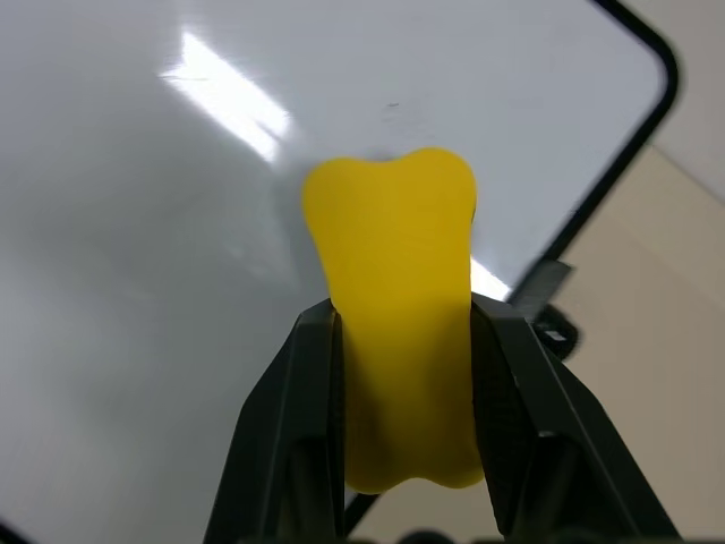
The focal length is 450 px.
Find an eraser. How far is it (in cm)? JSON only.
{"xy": [397, 307], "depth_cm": 8.7}
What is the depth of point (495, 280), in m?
0.12
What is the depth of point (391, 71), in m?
0.12
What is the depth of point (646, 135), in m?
0.13
